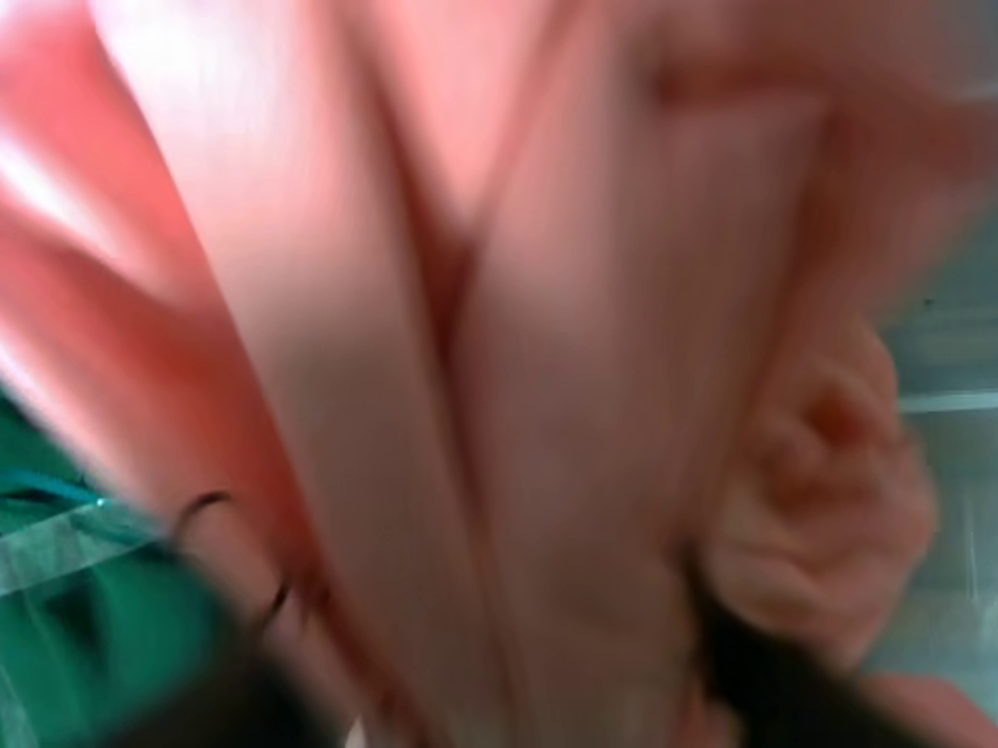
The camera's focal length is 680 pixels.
If the teal garment at x=77, y=647 were pushed a little toward the right edge of the frame, would it get farther from the centre? no
To tow the teal garment at x=77, y=647 toward the nearer side edge of the picture, do you pull it right? no
